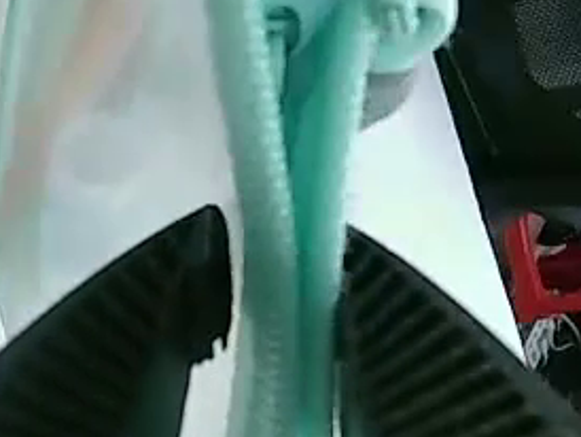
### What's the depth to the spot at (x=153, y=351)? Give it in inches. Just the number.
4.4

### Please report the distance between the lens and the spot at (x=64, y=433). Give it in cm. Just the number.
10.0

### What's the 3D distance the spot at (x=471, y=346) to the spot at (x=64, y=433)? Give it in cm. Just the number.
4.4

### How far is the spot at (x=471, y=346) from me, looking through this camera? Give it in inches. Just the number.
4.2

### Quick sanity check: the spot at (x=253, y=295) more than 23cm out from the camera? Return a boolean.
false

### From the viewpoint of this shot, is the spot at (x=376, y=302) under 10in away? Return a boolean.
true

